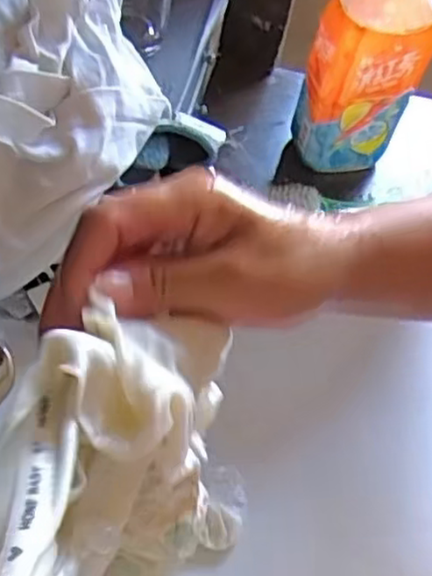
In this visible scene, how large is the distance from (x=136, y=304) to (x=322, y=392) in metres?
0.31

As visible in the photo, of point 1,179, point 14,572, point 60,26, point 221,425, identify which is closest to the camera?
point 14,572

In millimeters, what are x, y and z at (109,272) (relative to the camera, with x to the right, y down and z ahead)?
(-39, -5, 249)

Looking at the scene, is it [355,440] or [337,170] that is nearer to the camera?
[355,440]

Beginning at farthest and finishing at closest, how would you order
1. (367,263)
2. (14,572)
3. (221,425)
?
(221,425)
(367,263)
(14,572)

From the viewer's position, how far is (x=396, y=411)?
536 millimetres

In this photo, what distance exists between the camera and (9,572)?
0.17 metres

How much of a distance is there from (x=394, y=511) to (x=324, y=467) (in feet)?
0.20

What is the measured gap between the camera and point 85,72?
0.39 metres

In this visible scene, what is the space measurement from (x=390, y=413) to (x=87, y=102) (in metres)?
0.32

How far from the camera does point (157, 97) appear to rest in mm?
448

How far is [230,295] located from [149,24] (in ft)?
1.35

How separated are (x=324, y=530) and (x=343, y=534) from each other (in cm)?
1.5

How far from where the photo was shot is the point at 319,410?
1.749ft

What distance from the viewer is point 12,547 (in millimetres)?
181

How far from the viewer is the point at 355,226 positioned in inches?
11.56

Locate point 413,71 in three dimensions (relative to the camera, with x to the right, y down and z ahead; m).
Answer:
(0.173, -0.191, 0.640)

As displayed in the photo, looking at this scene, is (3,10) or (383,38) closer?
(3,10)

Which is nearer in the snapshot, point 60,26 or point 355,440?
point 60,26

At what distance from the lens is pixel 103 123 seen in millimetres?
396

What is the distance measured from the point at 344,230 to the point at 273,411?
0.27 meters

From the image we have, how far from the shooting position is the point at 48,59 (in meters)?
0.38

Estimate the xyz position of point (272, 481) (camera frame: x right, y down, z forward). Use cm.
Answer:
(4.3, 14.8, 53.1)
